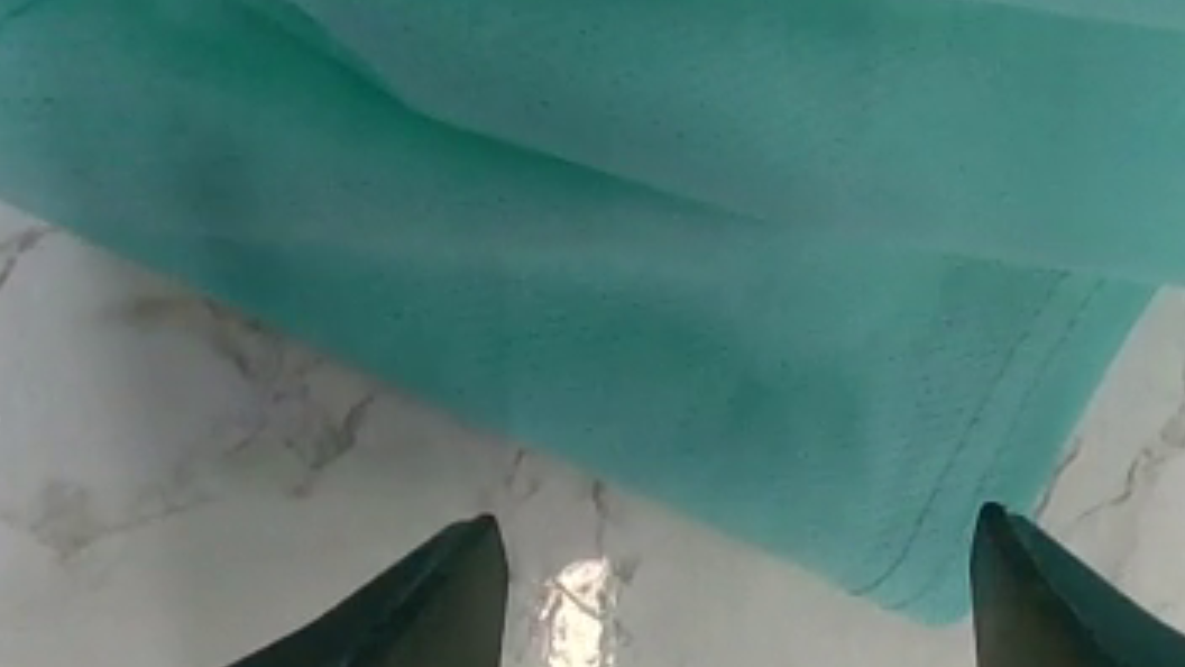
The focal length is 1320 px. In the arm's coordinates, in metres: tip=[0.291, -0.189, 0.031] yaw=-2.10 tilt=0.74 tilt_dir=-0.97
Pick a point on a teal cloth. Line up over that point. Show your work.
Teal cloth: at (708, 18)
Where the gripper would land: (677, 501)
Error right in the picture ≈ -0.002 m
Error up in the picture ≈ 0.058 m
Picture right, in the arm's axes = (cos(yaw), sin(yaw)) = (cos(-2.10), sin(-2.10)) = (-0.505, -0.863)
Picture up, in the arm's axes = (-sin(yaw), cos(yaw)) = (0.863, -0.505)
Move = error right · picture right + error up · picture up = -0.002 · (-0.505, -0.863) + 0.058 · (0.863, -0.505) = (0.051, -0.028) m
Goal = tip + move = (0.291, -0.189) + (0.051, -0.028) = (0.342, -0.217) m
Length of the move = √(0.051² + (-0.028)²) = 0.058 m
Already lined up (within 0.02 m)? 0.058 ≥ 0.02, so no
